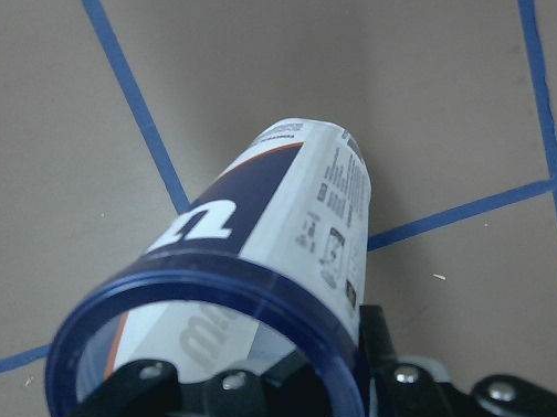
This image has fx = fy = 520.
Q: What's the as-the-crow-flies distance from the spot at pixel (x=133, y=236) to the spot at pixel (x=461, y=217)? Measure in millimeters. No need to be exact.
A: 215 mm
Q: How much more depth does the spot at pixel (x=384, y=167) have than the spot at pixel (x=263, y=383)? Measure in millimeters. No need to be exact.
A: 214 mm
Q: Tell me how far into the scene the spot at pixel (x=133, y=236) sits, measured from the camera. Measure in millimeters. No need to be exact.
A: 342 mm
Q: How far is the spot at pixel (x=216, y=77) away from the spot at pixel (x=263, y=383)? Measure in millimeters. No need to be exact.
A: 232 mm
